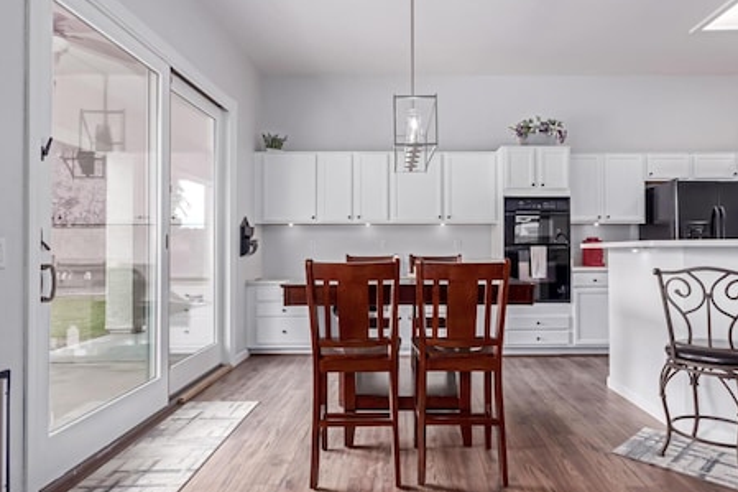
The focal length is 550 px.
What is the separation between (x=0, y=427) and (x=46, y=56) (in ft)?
5.17

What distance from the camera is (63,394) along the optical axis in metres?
2.78

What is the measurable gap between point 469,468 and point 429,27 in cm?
366

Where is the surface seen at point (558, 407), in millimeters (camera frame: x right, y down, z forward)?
(1331, 1128, 3820)

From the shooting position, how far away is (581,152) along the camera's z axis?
612 centimetres

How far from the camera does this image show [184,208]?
4.39 m

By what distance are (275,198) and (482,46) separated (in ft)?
8.69

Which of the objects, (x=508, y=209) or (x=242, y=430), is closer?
(x=242, y=430)

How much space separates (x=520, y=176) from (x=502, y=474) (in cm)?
365

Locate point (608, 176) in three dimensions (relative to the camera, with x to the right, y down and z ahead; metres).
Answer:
(2.59, -0.75, 5.78)

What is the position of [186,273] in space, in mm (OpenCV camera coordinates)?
(-1422, 215, 4417)

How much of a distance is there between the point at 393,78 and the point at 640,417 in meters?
4.35

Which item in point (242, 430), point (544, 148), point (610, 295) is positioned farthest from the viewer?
point (544, 148)

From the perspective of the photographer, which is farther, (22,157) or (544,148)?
(544,148)

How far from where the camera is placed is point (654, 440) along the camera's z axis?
310cm

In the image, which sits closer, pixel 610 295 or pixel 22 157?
pixel 22 157

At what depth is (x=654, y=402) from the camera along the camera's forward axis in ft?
11.7

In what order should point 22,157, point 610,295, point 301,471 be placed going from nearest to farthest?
point 22,157 < point 301,471 < point 610,295

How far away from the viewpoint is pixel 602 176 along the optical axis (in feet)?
19.0

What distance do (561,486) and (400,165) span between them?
403 cm

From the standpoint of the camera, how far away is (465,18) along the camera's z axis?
4.62 m

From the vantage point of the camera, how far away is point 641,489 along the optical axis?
2.50 meters

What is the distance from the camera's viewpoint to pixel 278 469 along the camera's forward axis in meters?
2.85
